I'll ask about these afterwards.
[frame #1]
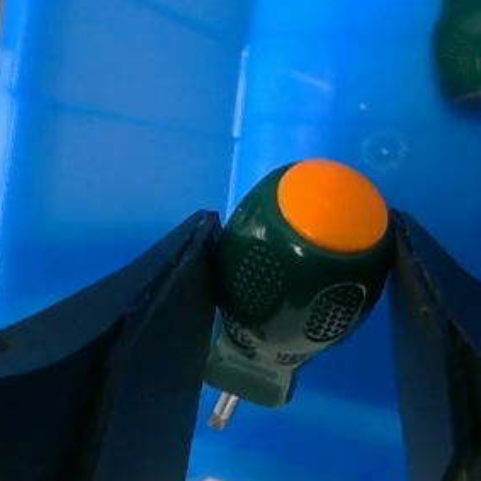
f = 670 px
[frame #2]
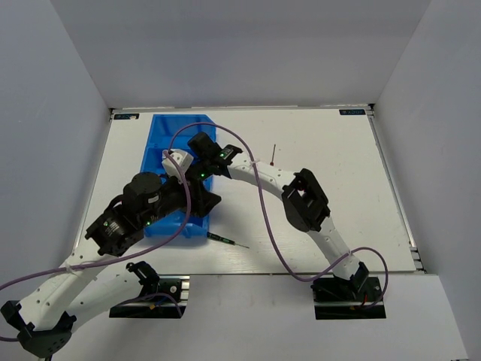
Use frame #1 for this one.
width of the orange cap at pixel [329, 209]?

2.3 centimetres.

